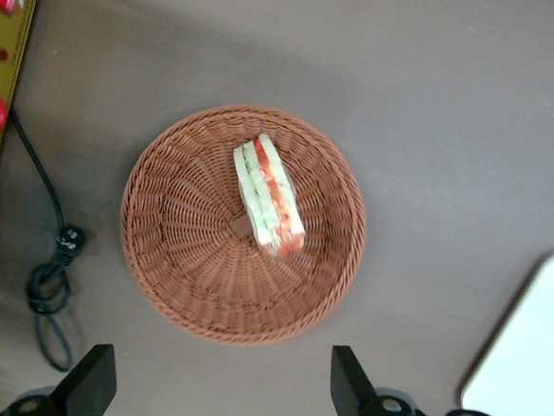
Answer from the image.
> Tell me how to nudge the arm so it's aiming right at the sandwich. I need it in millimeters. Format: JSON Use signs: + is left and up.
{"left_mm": -30, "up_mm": 54}
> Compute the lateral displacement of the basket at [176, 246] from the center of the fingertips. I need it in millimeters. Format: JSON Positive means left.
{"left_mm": 88}
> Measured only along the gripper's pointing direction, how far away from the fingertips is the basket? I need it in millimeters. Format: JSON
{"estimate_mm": 325}
